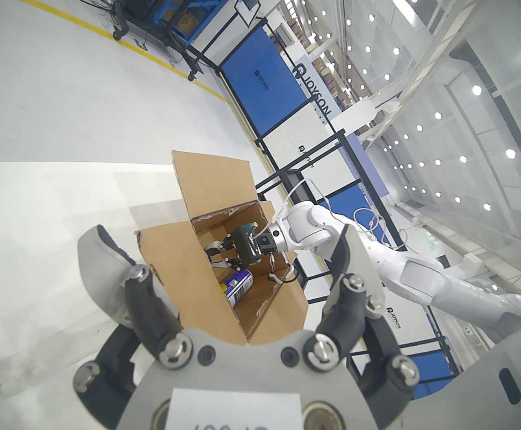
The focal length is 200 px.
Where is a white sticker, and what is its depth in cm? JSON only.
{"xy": [194, 409], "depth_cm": 4.7}
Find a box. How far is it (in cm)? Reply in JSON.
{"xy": [217, 187], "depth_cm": 42.2}
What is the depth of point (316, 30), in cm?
434.5
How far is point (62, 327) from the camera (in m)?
0.252
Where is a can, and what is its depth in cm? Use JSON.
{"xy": [236, 286], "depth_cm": 49.6}
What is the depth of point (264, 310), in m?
0.400
